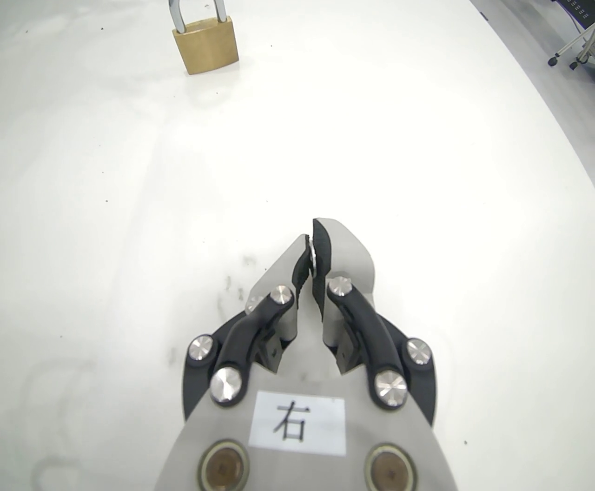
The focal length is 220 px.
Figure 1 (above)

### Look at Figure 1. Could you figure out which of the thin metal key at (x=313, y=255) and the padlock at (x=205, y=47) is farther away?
The padlock

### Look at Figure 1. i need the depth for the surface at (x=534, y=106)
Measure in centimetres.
20.0 cm

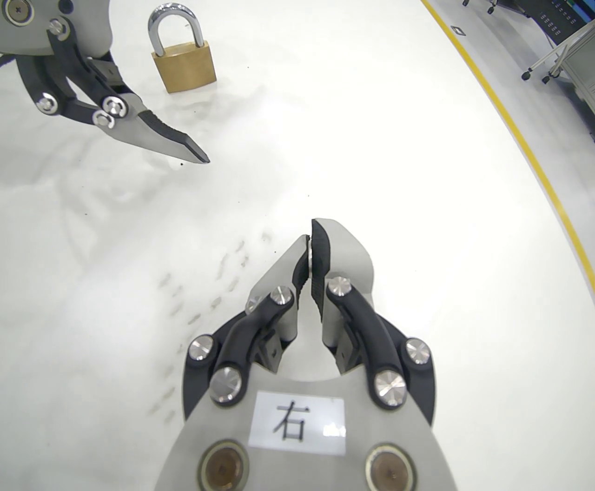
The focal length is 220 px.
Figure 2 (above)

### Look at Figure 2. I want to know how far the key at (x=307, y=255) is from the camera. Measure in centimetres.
10.0 cm

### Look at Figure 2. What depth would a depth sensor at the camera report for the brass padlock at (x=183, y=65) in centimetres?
16.7 cm

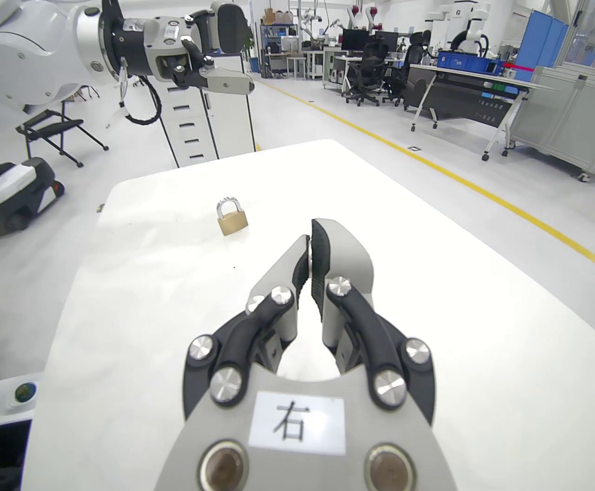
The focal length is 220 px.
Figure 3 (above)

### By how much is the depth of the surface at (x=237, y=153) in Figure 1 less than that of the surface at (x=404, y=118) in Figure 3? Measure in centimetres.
304.8 cm

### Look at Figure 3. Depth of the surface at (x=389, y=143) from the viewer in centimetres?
247.7 cm

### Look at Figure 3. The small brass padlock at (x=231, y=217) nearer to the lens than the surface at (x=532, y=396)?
No

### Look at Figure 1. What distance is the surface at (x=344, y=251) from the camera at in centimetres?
8.4 cm

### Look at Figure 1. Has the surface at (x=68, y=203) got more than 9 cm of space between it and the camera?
Yes

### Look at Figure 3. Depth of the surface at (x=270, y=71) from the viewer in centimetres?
540.9 cm

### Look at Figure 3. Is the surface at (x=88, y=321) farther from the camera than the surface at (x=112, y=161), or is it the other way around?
The surface at (x=112, y=161)

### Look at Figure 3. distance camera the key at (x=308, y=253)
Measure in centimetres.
10.7 cm

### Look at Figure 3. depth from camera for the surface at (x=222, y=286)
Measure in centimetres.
28.9 cm

